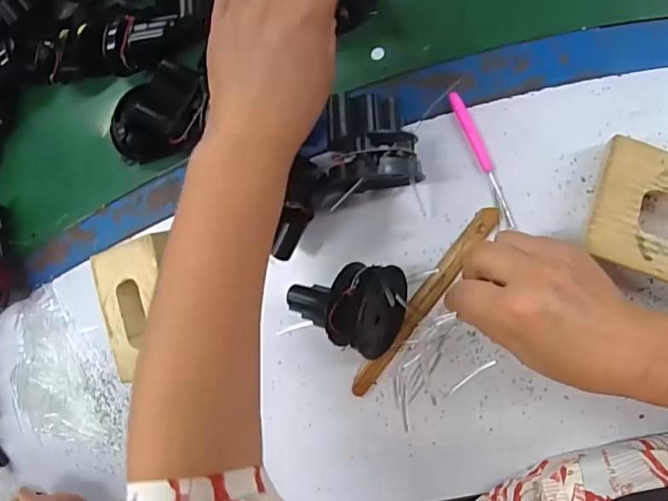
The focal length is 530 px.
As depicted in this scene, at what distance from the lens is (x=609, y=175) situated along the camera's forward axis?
30.2 centimetres

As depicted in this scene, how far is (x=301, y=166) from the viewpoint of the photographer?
1.321 feet

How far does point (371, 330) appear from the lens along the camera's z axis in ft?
1.17

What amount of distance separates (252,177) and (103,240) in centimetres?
28.9

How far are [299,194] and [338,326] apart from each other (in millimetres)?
97

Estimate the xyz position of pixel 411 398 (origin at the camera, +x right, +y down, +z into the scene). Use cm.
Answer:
(6.0, 11.6, 39.7)

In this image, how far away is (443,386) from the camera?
1.275ft

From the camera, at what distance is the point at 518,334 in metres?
0.27

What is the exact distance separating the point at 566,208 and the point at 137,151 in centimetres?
36.0

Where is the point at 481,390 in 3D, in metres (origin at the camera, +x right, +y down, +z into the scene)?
(0.112, 0.106, 0.377)

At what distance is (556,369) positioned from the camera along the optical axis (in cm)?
26.7

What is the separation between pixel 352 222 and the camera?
40.9cm

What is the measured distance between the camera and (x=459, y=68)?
0.37 m

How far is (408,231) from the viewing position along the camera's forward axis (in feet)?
1.29

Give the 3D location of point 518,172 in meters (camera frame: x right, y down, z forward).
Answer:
(0.129, -0.059, 0.358)
